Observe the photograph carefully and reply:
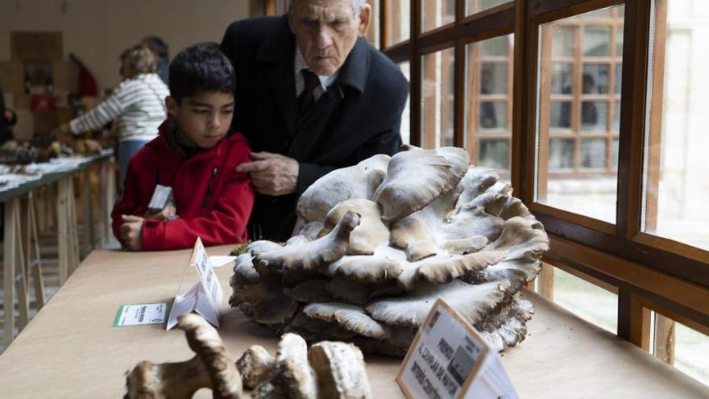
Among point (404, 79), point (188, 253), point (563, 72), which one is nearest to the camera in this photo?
point (563, 72)

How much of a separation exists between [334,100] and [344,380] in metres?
1.31

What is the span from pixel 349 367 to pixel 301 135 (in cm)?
132

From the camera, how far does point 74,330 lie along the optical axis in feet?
3.63

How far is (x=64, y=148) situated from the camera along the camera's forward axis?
217 inches

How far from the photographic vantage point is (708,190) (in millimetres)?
1005

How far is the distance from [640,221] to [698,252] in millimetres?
160

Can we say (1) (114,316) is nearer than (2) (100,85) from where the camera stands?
Yes

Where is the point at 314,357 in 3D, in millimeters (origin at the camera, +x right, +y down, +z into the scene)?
(-41, 162, 732)

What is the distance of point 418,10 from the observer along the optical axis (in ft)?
7.36

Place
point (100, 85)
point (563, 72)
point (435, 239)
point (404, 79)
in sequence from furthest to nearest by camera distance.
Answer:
1. point (100, 85)
2. point (404, 79)
3. point (563, 72)
4. point (435, 239)

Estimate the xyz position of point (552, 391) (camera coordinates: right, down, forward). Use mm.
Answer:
(231, 224, 837)

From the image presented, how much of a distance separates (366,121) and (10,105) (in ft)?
27.2

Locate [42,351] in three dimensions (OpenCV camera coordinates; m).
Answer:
(-0.44, 0.21, 1.00)

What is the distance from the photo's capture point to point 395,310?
2.84ft

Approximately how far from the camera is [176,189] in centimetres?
189

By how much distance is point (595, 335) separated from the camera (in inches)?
41.0

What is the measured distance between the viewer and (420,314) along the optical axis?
2.77 ft

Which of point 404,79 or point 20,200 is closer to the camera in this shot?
point 404,79

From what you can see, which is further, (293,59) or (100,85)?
(100,85)

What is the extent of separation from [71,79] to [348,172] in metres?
8.62

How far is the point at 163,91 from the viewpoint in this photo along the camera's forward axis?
16.5 ft

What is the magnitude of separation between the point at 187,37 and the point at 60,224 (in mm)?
4945
